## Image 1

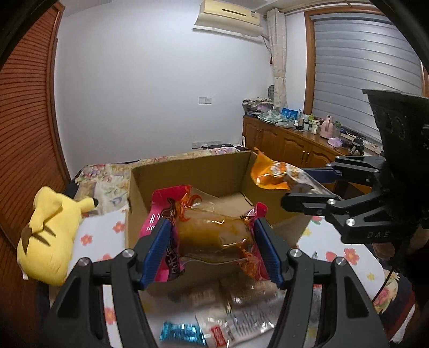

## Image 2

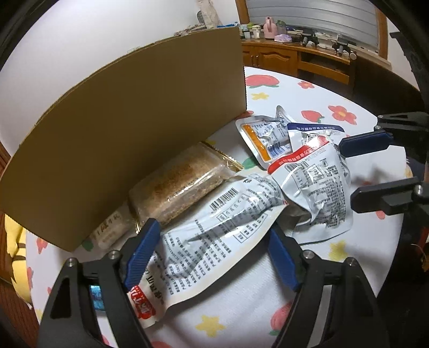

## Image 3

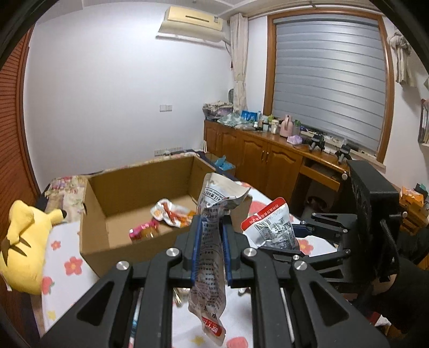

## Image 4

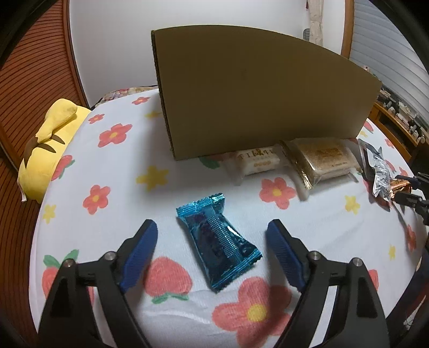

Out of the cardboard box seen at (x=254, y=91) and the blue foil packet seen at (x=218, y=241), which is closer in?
The blue foil packet.
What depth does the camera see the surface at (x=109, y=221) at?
0.120 meters.
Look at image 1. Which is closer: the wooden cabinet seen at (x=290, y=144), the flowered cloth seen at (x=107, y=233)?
The flowered cloth.
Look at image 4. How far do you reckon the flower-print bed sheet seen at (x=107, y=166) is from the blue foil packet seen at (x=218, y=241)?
0.149 meters.
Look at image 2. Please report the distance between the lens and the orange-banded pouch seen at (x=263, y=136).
0.165 meters.
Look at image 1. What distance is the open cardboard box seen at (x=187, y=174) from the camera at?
0.385 meters.
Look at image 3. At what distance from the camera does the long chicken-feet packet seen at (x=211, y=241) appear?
0.111 meters.
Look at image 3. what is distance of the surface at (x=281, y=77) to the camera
1.594 meters.
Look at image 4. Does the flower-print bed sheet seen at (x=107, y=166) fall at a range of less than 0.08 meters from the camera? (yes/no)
No.
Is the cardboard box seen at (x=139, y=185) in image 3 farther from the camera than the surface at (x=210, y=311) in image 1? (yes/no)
Yes.
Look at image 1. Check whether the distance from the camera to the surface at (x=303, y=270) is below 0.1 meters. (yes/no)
Yes.
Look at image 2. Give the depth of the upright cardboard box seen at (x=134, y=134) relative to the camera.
0.128 meters.
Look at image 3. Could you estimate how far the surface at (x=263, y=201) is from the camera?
0.502 meters.
